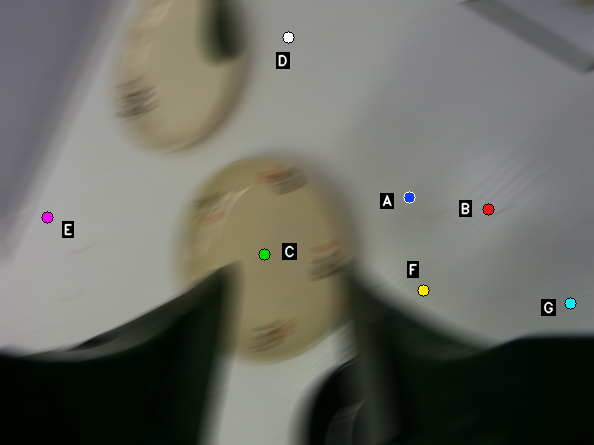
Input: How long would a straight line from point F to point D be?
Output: 20.3 centimeters
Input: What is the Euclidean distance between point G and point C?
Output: 19.0 centimeters
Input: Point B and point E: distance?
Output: 48.2 centimeters
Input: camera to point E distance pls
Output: 44.8 centimeters
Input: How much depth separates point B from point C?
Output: 7.3 centimeters
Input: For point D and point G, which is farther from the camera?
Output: point D
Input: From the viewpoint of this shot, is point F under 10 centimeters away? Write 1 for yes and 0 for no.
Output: 0
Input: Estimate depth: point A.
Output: 22.7 centimeters
